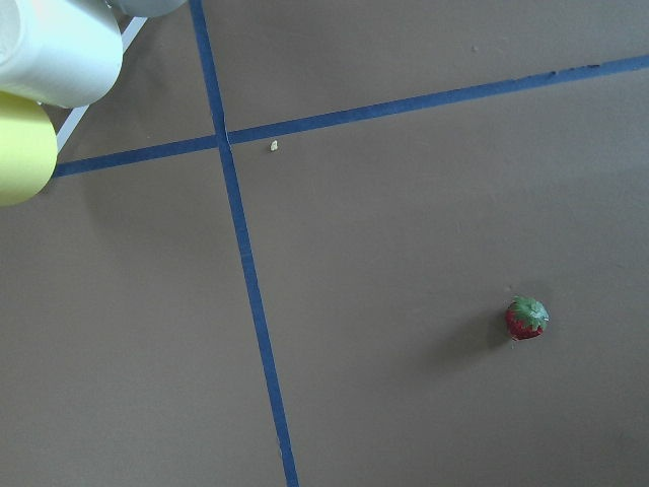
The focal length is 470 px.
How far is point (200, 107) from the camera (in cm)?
36.8
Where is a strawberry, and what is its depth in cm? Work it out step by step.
Location: (525, 317)
Endpoints: (506, 320), (547, 313)
Size in pixels = sqrt((547 - 506)**2 + (320 - 313)**2) = 42 px
Physical size ~ 3.0 cm
Distance = focal length * physical size / size in pixels = 470 * 3.0 / 42 = 33.6 cm
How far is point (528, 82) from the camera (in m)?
0.368
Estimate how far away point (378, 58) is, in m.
0.365
